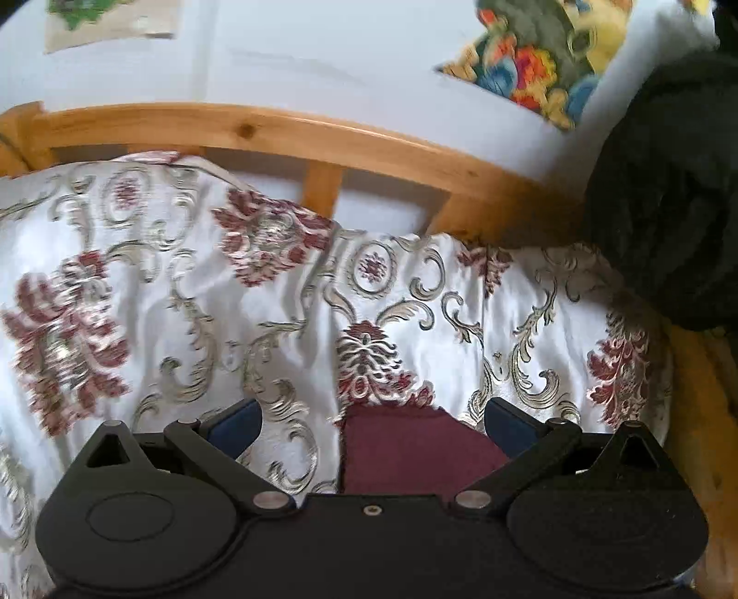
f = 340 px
> Checking: how far is point (x=499, y=225) from my camera right now in cm?
46.9 cm
> Point (x=354, y=210) — depth in cm?
46.4 cm
> How far does the camera sit from point (x=197, y=155) in cm?
36.1 cm
> If I'm looking through this camera, how far away is point (x=164, y=210) in cm?
34.0 cm
